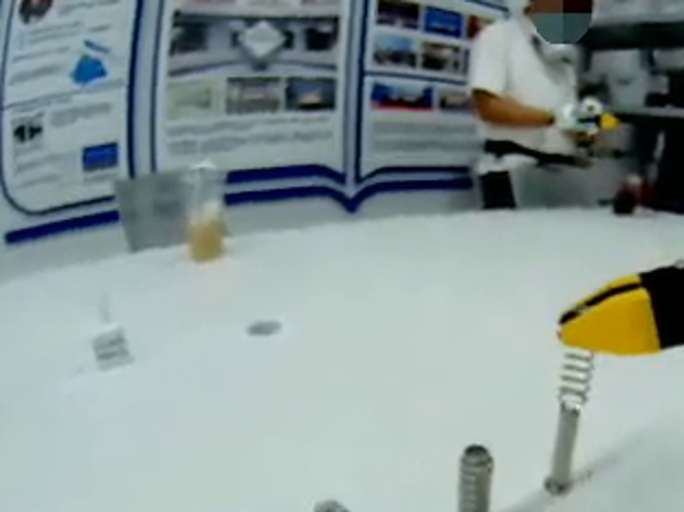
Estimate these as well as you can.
more remote of the pins located at (473, 493) and point (649, 407): point (649, 407)
estimated depth of point (436, 484): 24.5 cm
point (379, 372)–the pins located at (473, 493) distance: 20.4 cm
point (379, 372) depth (from camera): 39.2 cm
depth reading for point (372, 201): 248.8 cm
